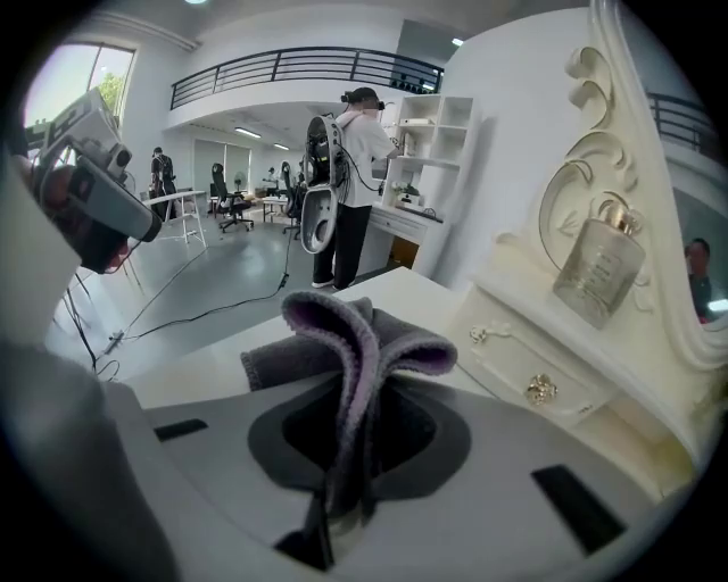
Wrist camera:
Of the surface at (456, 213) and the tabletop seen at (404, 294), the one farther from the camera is the surface at (456, 213).
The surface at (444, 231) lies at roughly 4.7 feet from the camera.
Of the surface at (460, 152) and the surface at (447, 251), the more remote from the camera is the surface at (447, 251).
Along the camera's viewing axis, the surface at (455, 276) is 4.8 feet out.
